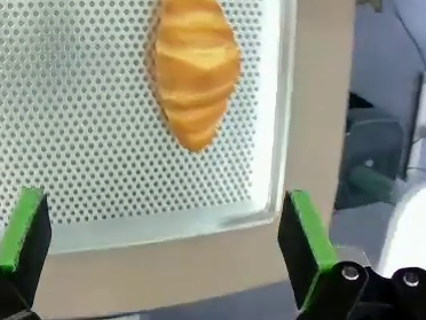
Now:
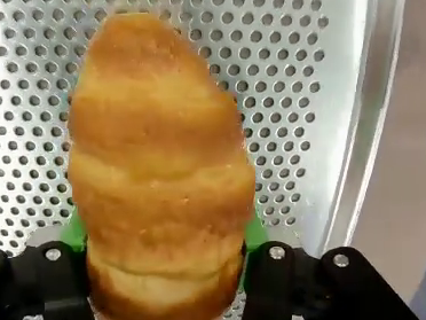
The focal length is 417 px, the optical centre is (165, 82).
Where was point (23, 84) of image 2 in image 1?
[111, 18]
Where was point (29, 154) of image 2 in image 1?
[112, 59]
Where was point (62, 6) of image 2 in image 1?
out of view
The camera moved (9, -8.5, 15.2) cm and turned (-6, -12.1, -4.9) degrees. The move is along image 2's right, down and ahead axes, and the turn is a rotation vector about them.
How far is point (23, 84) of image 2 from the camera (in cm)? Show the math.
Match in image 1: (111, 18)
Lens distortion: too large to triangulate
Depth by eye ≈ 16.5 cm
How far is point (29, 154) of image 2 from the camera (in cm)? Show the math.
Match in image 1: (112, 59)
Lens distortion: too large to triangulate
Depth by eye ≈ 17.4 cm
